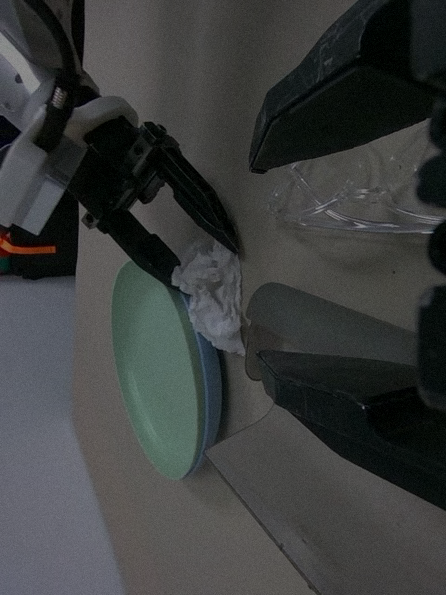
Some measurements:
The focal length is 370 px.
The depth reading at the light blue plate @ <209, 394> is 10.4in.
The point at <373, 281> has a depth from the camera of 6.5in.
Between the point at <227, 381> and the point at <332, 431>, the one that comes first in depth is the point at <332, 431>.
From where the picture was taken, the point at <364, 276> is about 6.7in away.
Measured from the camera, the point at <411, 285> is 5.9in away.
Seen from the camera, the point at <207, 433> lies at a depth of 10.6in.
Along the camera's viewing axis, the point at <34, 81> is 7.9in out.
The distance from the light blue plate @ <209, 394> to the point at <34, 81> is 8.8in.
